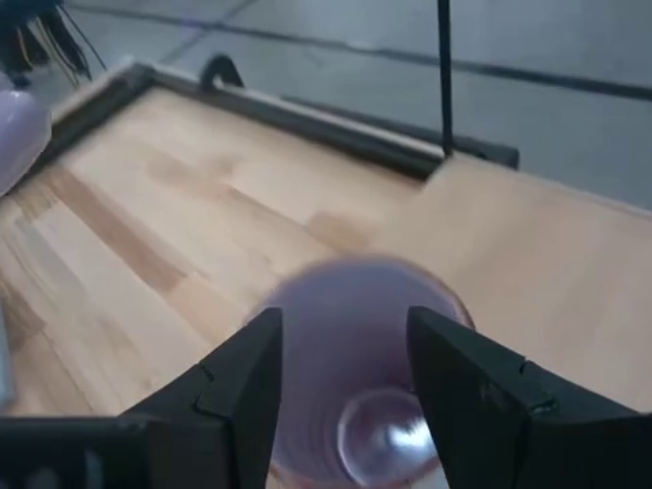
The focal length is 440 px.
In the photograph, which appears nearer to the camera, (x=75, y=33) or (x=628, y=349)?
(x=628, y=349)

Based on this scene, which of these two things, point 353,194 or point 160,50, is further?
point 160,50

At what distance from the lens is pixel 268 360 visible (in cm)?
8.2

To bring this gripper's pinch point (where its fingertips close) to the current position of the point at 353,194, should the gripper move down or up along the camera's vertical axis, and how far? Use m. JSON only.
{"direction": "up", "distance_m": 0.065}

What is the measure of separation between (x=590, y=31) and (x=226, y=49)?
2.042m

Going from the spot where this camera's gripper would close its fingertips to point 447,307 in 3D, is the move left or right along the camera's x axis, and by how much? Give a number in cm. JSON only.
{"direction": "right", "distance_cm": 3.6}

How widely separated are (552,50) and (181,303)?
2108 millimetres

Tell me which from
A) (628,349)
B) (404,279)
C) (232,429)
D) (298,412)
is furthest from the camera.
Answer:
(628,349)

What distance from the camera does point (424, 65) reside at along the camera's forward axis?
7.011ft

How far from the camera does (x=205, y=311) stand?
1.214 ft

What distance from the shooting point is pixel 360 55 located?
2.361 meters

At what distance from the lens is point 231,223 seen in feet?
1.424

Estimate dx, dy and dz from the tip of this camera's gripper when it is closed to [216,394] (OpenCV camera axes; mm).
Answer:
(-21, 3, -46)

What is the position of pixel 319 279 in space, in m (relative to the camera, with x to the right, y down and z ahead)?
(-0.003, 0.014, 0.182)

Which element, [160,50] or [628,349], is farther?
[160,50]

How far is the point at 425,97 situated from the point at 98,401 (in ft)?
6.286

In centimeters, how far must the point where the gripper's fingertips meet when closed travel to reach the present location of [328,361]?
10.0

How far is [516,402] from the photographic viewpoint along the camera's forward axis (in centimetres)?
6.2

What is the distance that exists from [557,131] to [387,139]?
4.802 feet

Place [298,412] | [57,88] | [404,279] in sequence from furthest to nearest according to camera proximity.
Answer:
[57,88] > [298,412] > [404,279]

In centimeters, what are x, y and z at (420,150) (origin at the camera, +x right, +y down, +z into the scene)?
(8.5, -8.5, 40.4)

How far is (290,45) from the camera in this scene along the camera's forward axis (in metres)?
2.660

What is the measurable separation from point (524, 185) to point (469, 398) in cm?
26.9

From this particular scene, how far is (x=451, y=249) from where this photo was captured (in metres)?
0.291

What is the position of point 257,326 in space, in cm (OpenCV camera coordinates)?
(-1.5, 1.7, 9.2)

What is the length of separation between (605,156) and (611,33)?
784 millimetres

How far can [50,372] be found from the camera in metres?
0.369
